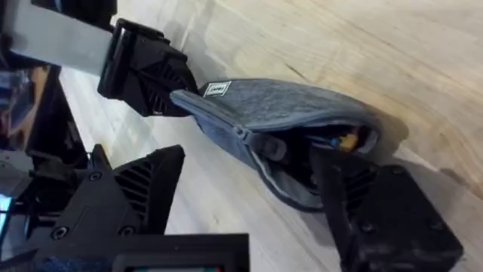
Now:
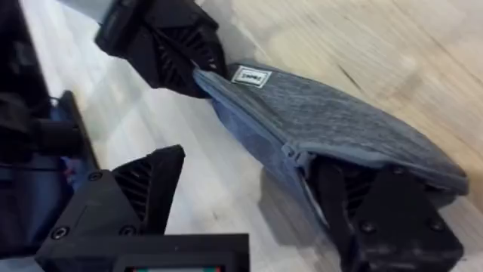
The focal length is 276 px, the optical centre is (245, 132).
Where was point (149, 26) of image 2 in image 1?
[133, 69]
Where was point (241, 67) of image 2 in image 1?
[209, 84]
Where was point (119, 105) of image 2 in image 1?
[135, 145]
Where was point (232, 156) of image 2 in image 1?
[221, 162]
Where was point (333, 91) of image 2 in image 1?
[273, 82]
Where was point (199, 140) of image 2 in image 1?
[195, 157]
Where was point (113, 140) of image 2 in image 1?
hidden
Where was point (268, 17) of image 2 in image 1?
[229, 42]
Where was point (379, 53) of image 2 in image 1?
[312, 45]
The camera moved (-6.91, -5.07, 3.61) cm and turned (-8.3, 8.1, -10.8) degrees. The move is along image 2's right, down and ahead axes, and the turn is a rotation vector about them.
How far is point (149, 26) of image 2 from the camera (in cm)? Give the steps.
Same point in image 1: (133, 69)
Lens distortion: small
Without the rotation = (133, 69) rotated by (8.3, -8.1, 10.8) degrees = (97, -8)
Shift in x = 97 - 149 = -52 px
Pixels from centre = 97 - 245 = -148 px
Depth = (focal length × move right - pixels from centre × move ahead) / shift = (276 × (-6.91) - (-148) × 3.61) / (-52) = (-1907.16 - (-534.28)) / (-52) = -1372.88 / (-52) = 26.4 cm
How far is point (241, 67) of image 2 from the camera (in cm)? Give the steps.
Same point in image 1: (209, 84)
Lens distortion: small
Without the rotation = (209, 84) rotated by (8.3, -8.1, 10.8) degrees = (181, 29)
Shift in x = 181 - 241 = -60 px
Pixels from centre = 181 - 245 = -64 px
Depth = (focal length × move right - pixels from centre × move ahead) / shift = (276 × (-6.91) - (-64) × 3.61) / (-60) = (-1907.16 - (-231.04)) / (-60) = -1676.12 / (-60) = 27.9 cm
